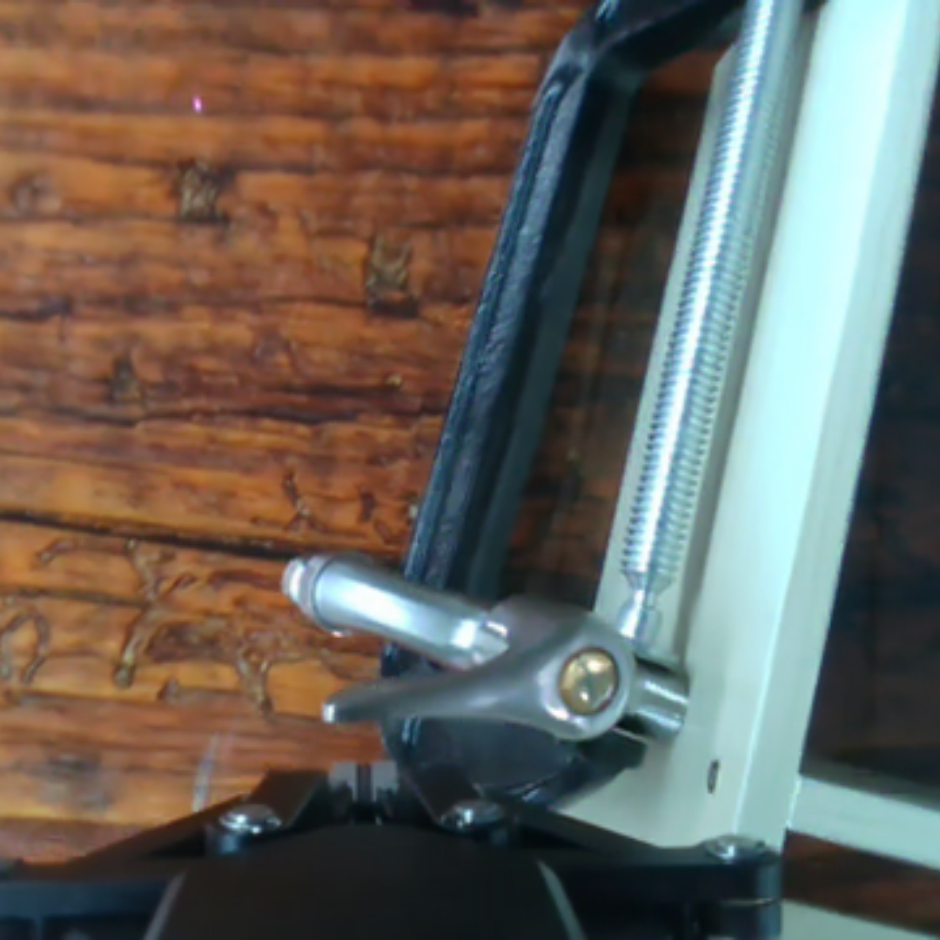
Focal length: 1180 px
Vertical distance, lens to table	17.1 inches
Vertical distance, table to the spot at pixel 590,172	1.5 inches
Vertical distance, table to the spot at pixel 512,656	6.8 inches
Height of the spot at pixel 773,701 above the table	6.8 inches
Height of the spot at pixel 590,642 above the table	7.0 inches
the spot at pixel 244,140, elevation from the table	0.0 inches
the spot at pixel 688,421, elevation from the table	4.9 inches
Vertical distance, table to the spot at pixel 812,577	6.8 inches
